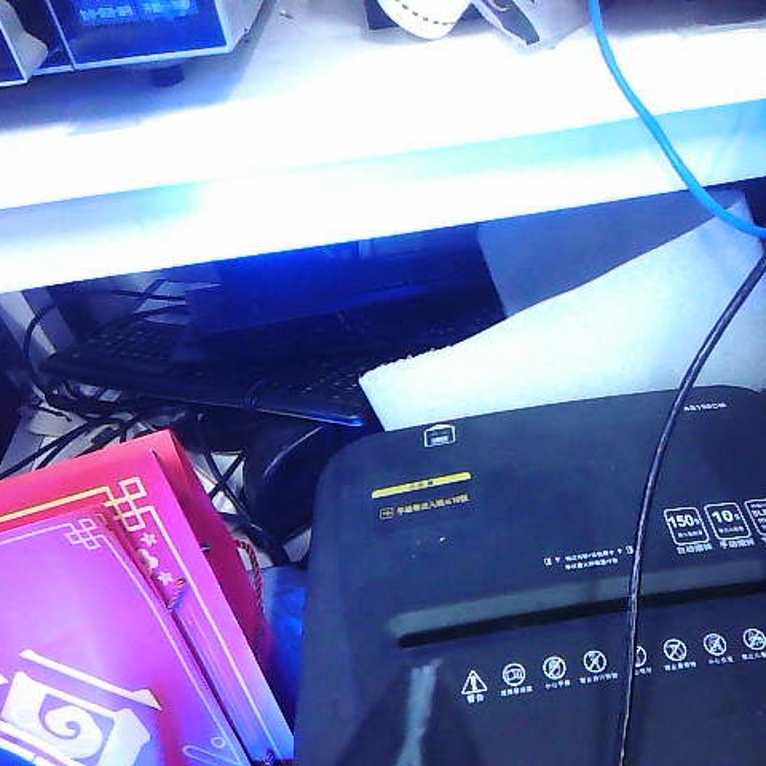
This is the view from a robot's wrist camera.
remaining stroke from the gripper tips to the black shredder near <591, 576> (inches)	9.7
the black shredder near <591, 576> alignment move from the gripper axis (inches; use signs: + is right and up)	2.6, -9.6
